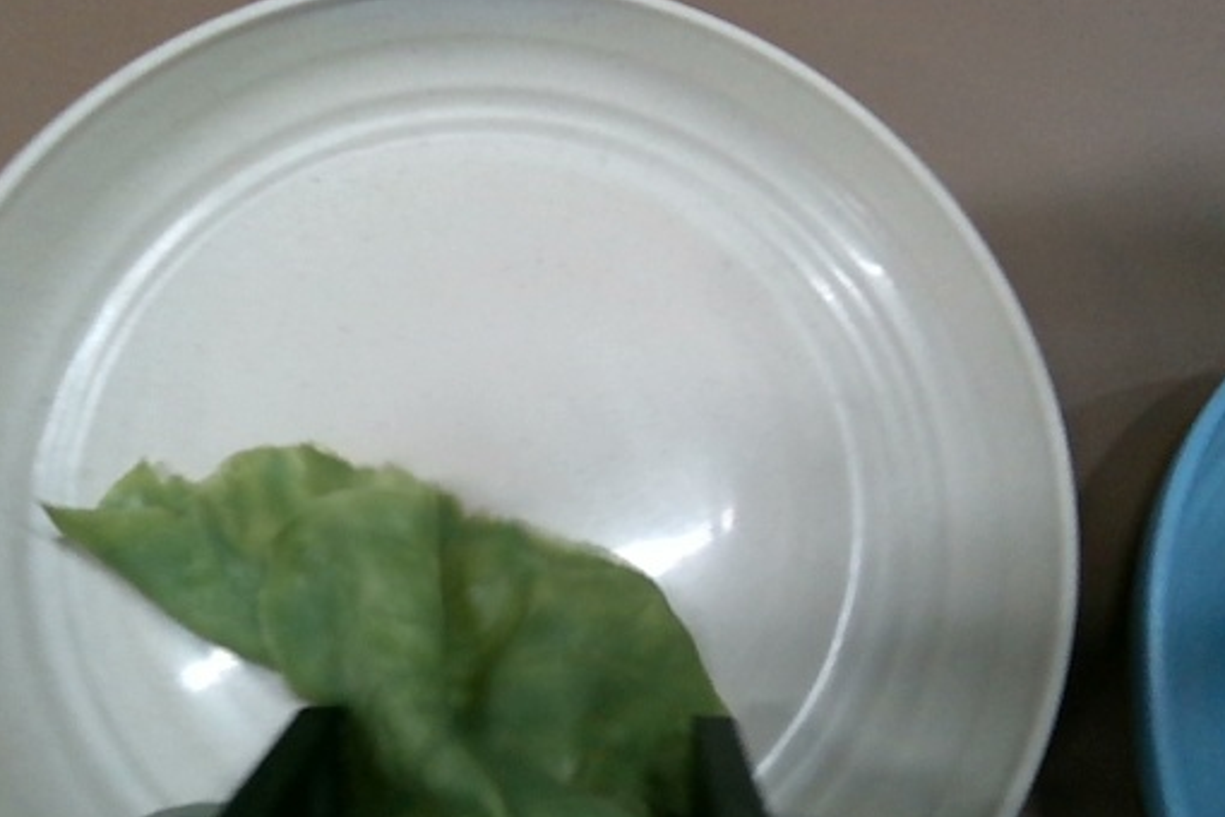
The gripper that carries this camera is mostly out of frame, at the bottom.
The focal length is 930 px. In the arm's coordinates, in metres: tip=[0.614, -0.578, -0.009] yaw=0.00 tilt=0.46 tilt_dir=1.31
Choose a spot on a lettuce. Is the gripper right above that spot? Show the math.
Lettuce: pixel (522, 686)
Spot straight below the gripper: (515, 785)
Offset right in the picture ≈ 0.000 m
Offset up in the picture ≈ 0.015 m
Picture right, in the arm's axes = (cos(yaw), sin(yaw)) = (cos(0.00), sin(0.00)) = (1.000, 0.000)
Picture up, in the arm's axes = (-sin(yaw), cos(yaw)) = (0.000, 1.000)
Move = offset right × picture right + offset up × picture up = 0.000 × (1.000, 0.000) + 0.015 × (0.000, 1.000) = (0.000, 0.015) m
New position = tip + move = (0.614, -0.578) + (0.000, 0.015) = (0.614, -0.563) m
Length of the move = √(0.000² + 0.015²) = 0.015 m
Lined up (within 0.02 m)? 0.015 < 0.02, so yes
